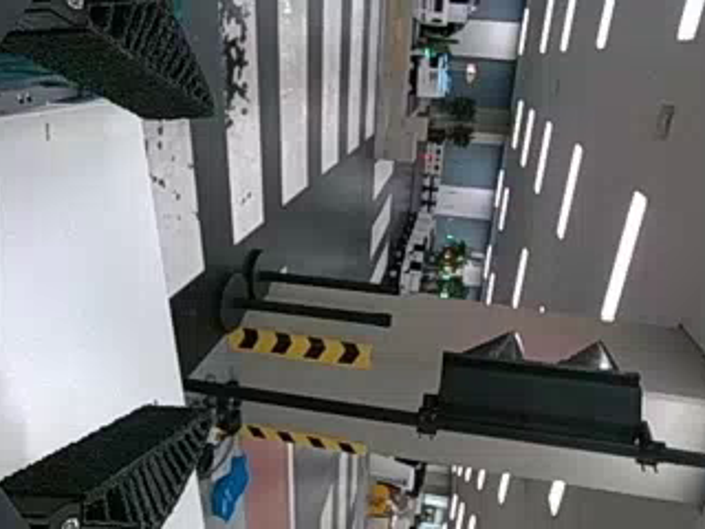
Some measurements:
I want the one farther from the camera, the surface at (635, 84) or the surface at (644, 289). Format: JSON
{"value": "surface at (635, 84)"}
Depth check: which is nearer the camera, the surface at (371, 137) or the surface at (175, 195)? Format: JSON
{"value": "surface at (175, 195)"}
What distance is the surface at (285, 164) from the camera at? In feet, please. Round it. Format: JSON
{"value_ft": 11}
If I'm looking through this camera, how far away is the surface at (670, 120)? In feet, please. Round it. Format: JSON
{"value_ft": 11}
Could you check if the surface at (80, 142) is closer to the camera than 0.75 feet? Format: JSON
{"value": false}
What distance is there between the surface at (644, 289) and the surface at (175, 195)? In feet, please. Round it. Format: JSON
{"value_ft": 11}
